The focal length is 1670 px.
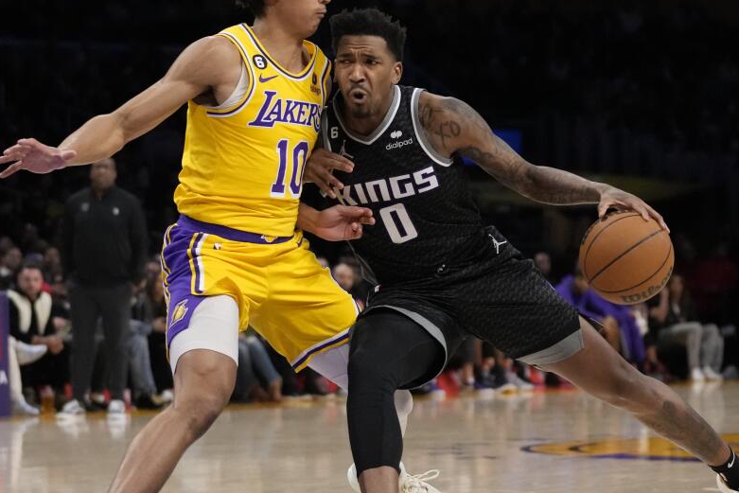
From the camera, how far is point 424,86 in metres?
26.1

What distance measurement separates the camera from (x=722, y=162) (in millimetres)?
26316

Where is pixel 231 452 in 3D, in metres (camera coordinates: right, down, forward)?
(-0.79, 1.18, 9.55)

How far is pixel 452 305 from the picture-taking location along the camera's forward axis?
5148 mm

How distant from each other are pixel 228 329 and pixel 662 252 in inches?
52.5

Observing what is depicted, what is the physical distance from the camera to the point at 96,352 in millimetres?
14025

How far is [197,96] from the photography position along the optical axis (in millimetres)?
4998

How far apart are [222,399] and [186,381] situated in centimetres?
12

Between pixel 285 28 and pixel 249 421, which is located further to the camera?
pixel 249 421

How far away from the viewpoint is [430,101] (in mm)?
5171

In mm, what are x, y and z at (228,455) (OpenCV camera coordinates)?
(-793, 1176, 9356)

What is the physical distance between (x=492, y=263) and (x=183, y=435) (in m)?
1.18

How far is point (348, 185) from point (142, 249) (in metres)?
7.74

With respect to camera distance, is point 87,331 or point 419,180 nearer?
point 419,180

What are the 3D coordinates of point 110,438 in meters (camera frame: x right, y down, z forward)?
(-1.66, 1.23, 10.66)

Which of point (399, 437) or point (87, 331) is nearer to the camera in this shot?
point (399, 437)

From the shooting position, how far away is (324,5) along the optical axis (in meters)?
5.21

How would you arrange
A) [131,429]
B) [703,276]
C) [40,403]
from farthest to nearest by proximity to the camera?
[703,276], [40,403], [131,429]

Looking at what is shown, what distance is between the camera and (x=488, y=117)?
26.1 meters

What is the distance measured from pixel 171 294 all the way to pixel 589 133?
21.1m

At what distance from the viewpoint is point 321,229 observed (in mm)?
5166

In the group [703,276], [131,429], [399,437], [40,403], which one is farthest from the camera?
[703,276]

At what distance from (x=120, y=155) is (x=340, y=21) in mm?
17305
